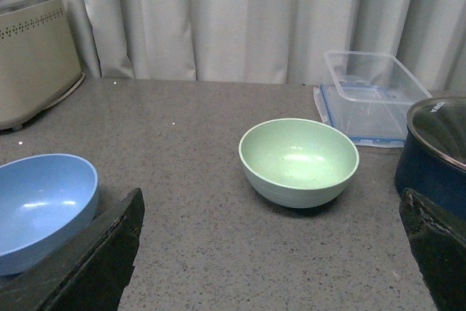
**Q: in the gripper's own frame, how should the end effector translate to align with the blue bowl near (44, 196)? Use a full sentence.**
Aligning the claw with the blue bowl near (44, 196) in the tool frame takes 23.4 centimetres left and 17.9 centimetres down.

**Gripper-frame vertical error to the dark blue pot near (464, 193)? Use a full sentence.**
The up/down offset of the dark blue pot near (464, 193) from the tool axis, in gripper coordinates, is 13.1 centimetres down.

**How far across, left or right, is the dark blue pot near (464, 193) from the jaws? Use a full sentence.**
The lateral shift required before the jaws line up with the dark blue pot near (464, 193) is 20.2 centimetres right.

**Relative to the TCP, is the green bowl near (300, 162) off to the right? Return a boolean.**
True

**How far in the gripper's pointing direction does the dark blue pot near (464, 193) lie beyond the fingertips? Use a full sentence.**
Along the gripper's pointing direction, the dark blue pot near (464, 193) lies ahead of the fingertips by 14.6 centimetres.

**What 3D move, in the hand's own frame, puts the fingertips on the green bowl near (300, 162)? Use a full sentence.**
Measured from the fingertips in gripper coordinates, the green bowl near (300, 162) lies 7.0 centimetres right, 17.8 centimetres down and 25.9 centimetres forward.

